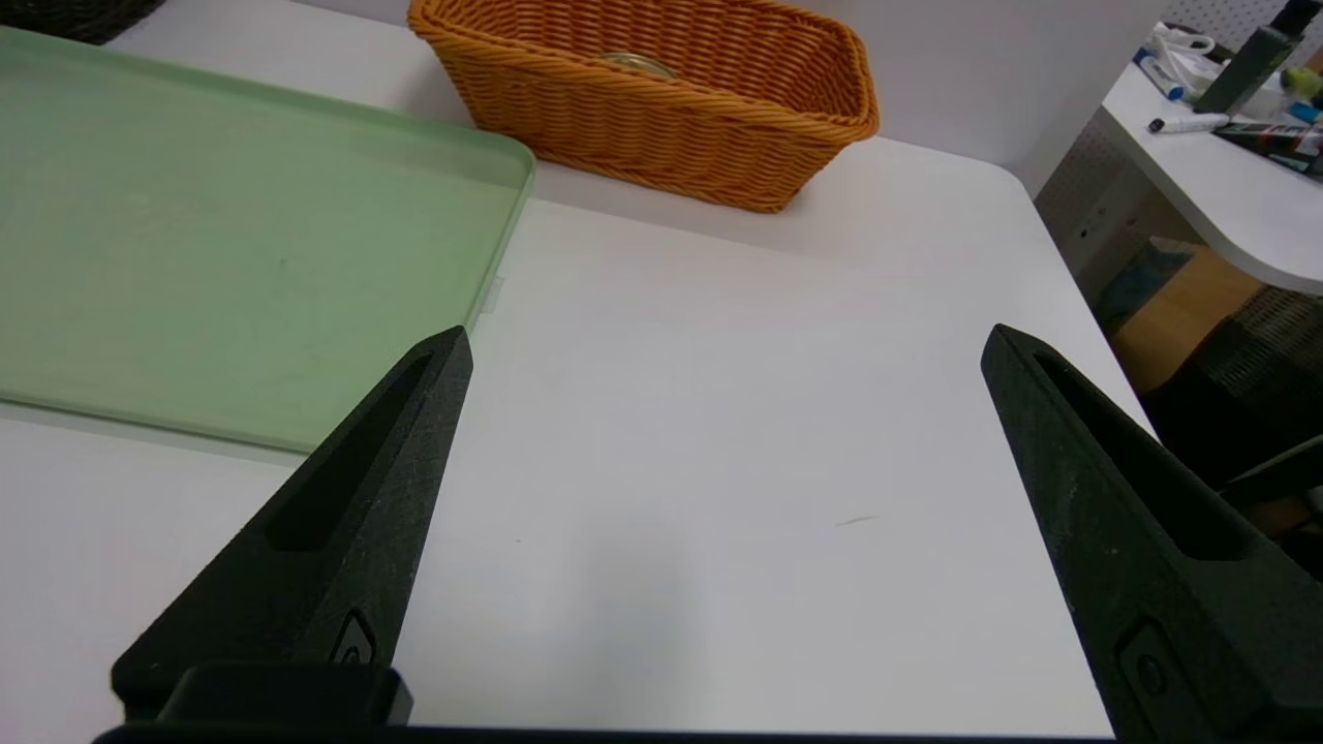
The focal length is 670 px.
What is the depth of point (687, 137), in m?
0.421
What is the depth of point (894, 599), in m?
0.288
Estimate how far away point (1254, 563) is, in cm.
7.2
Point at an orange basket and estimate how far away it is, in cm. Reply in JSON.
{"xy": [724, 132], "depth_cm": 41.0}
